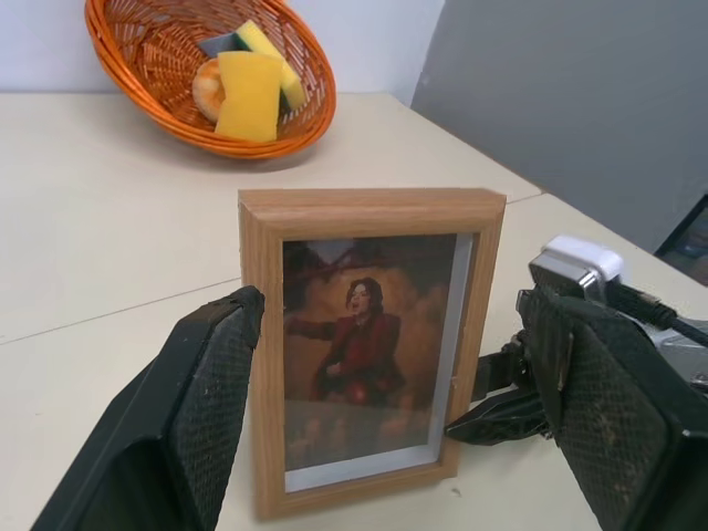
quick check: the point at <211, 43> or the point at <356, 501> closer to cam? The point at <356, 501>.
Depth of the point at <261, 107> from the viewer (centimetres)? ~47.7 centimeters.
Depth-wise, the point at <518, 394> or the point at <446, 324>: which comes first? The point at <446, 324>.
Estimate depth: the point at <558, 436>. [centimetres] ~8.2 centimeters.
